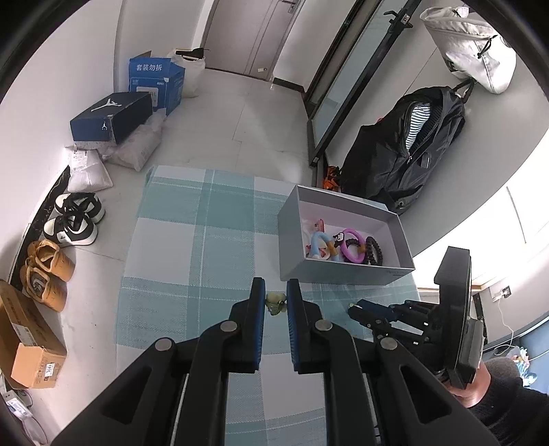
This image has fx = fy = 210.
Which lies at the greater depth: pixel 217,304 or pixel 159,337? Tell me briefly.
In this photo, of pixel 217,304 and pixel 159,337, the more distant one is pixel 217,304.
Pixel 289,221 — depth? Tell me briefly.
The camera is separated from pixel 289,221 by 0.247 m.
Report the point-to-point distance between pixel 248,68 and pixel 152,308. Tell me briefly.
The vector from pixel 248,68 to pixel 152,308 has a length of 2.433 m.
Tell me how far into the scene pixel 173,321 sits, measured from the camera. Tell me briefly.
Seen from the camera, pixel 173,321 lies at a depth of 0.178 m.
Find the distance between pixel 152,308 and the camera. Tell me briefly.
The camera sees pixel 152,308 at a depth of 0.176 m.
